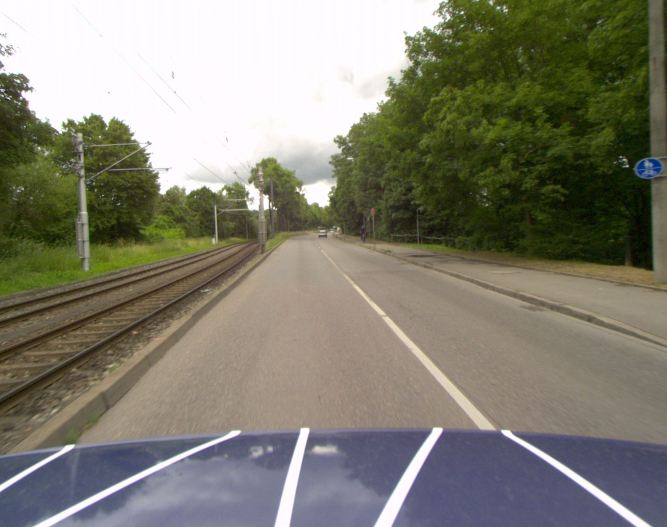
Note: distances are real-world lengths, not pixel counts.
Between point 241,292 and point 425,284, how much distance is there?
5.72 metres

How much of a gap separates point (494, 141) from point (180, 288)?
12.2 m

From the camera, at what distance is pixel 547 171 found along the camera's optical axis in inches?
538

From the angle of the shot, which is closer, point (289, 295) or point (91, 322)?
point (91, 322)

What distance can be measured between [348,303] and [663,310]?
5.95m

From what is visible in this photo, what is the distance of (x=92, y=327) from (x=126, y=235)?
116 feet

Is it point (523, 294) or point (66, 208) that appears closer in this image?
point (523, 294)

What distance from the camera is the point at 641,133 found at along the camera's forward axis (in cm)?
1196

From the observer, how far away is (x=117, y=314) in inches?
385

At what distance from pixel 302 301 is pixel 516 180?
26.1 feet

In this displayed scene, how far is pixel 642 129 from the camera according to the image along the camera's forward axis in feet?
37.2

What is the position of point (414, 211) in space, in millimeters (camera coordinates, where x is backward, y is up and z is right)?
(-34780, 4681, 7001)

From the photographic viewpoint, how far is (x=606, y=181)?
13403mm

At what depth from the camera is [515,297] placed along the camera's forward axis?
953 centimetres

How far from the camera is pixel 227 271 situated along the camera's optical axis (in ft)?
66.8

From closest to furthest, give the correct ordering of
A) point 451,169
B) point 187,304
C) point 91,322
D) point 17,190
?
point 91,322
point 187,304
point 451,169
point 17,190

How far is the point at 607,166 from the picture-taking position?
12.2 metres

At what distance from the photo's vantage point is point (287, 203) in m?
70.1

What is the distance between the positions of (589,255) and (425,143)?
6572 millimetres

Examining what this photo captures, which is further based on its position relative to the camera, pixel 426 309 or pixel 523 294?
pixel 523 294

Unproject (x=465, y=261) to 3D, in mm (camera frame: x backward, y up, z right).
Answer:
(-18256, 115, 5875)

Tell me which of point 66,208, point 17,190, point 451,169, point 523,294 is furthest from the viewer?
point 66,208

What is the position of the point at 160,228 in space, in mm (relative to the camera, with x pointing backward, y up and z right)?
(-56596, 5252, -25940)
